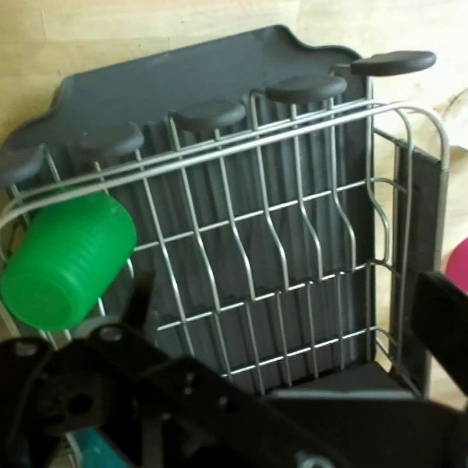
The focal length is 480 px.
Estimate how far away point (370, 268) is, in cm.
45.7
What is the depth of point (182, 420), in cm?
8.5
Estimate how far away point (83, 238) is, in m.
0.31
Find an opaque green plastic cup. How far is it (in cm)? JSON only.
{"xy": [69, 257], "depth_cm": 29.3}
